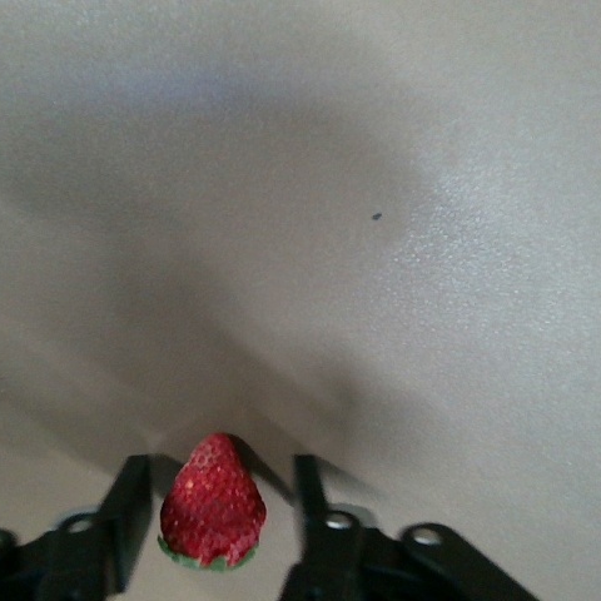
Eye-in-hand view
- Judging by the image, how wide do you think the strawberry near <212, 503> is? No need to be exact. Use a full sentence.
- The strawberry near <212, 503> is approximately 1 inch in width.
